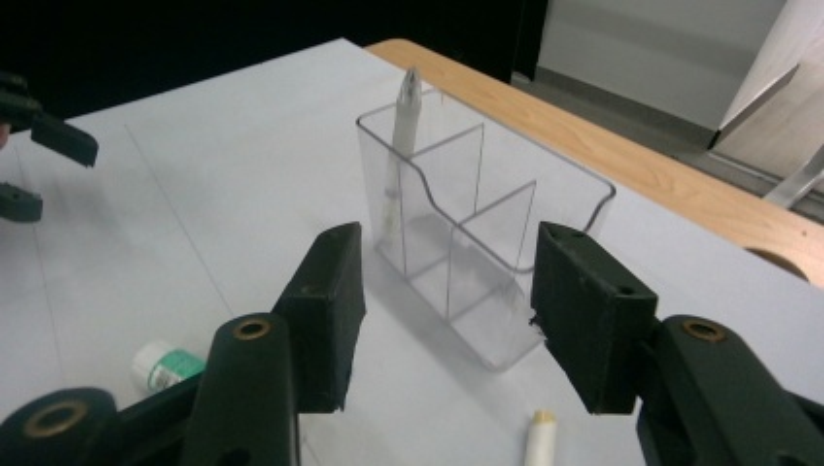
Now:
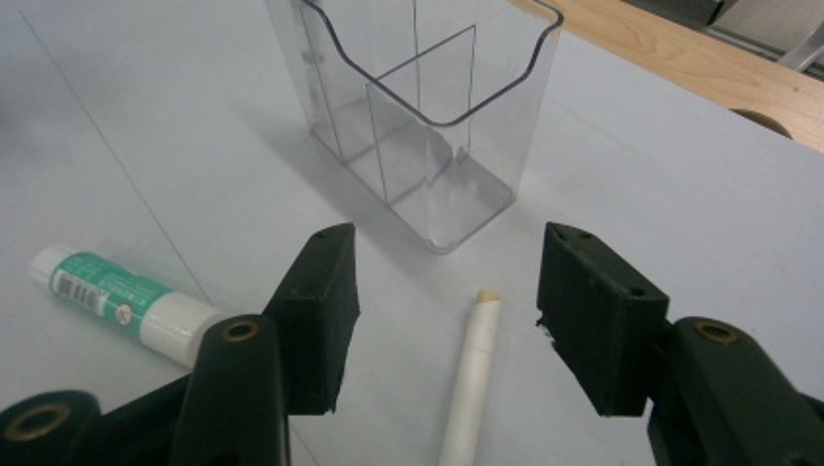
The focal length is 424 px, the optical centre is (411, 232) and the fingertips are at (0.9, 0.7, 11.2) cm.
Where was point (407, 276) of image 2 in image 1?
[465, 390]
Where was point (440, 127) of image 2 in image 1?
[518, 273]
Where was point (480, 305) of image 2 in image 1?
[538, 426]
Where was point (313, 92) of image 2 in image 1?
[388, 219]
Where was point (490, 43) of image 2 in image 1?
[549, 194]
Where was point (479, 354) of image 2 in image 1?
out of view
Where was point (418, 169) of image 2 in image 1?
[475, 290]
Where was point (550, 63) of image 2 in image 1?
[603, 221]
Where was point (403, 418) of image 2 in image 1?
out of view
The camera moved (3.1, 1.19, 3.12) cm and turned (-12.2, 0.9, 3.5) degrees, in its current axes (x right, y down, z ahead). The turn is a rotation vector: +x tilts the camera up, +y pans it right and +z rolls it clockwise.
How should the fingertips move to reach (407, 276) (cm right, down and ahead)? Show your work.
In image 1: (465, 390)
Lens distortion: small
With the camera's turn undone = (465, 390) rotated by (12.2, -0.9, -3.5) degrees = (462, 290)
Disparity in x = 462 - 407 = 55 px
Pixels from centre = 462 - 411 = 51 px
Depth = (focal length * move right - pixels from centre * move ahead) / disparity = (424 * 3.1 - 51 * 3.12) / 55 = (1314.4 - 159.12) / 55 = 1155.28 / 55 = 21.0 cm
Right of the camera = (x - centre x) * depth / focal length = (407 - 411) * 21.0 / 424 = -0.2 cm
Down from the camera = (y - centre y) * depth / focal length = (276 - 232) * 21.0 / 424 = 2.2 cm
From the fingertips = (right, down, depth) - fingertips = (-0.2, 2.2, 21.0) - (0.9, 0.7, 11.2) = (-1.1, 1.5, 9.8) cm
Between the fingers? no
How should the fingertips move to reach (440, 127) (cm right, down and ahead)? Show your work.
In image 1: (518, 273)
Lens distortion: small
With the camera's turn undone = (518, 273) rotated by (12.2, -0.9, -3.5) degrees = (511, 176)
Disparity in x = 511 - 440 = 71 px
Pixels from centre = 511 - 411 = 100 px
Depth = (focal length * move right - pixels from centre * move ahead) / disparity = (424 * 3.1 - 100 * 3.12) / 71 = (1314.4 - 312) / 71 = 1002.4 / 71 = 14.1 cm
Right of the camera = (x - centre x) * depth / focal length = (440 - 411) * 14.1 / 424 = 1.0 cm
Down from the camera = (y - centre y) * depth / focal length = (127 - 232) * 14.1 / 424 = -3.5 cm
From the fingertips = (right, down, depth) - fingertips = (1.0, -3.5, 14.1) - (0.9, 0.7, 11.2) = (0.1, -4.2, 2.9) cm
Between the fingers? no
